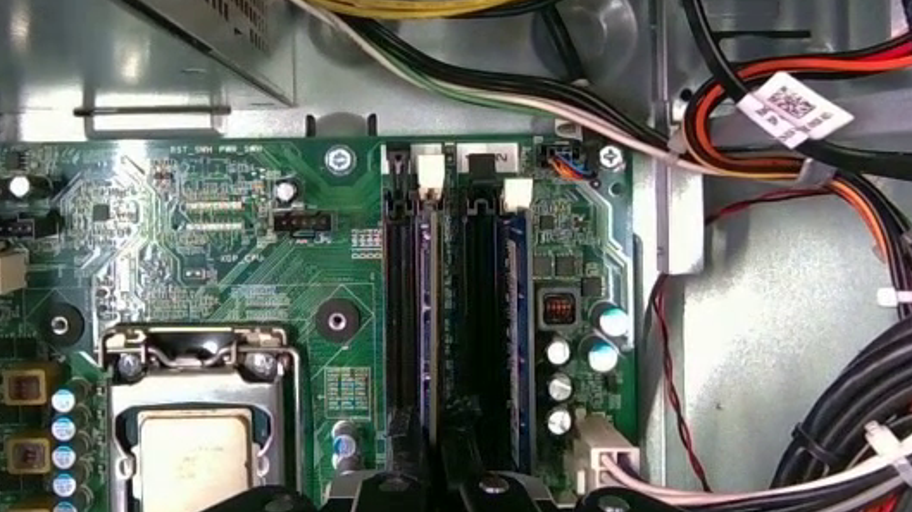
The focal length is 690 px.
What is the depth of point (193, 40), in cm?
9.8
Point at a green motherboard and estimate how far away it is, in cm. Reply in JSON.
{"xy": [19, 280], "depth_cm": 18.1}
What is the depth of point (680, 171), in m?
0.19
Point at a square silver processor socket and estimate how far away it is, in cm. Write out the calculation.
Location: (195, 454)
Edge pixels: (136, 471), (253, 467)
Size in the image = √((253 − 136)² + (471 − 467)²) = 117 px
Real size ≈ 3.1 cm
Depth = focal length × real size ÷ size in the image = 690 × 3.1 ÷ 117 = 18.3 cm
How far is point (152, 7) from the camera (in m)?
0.08
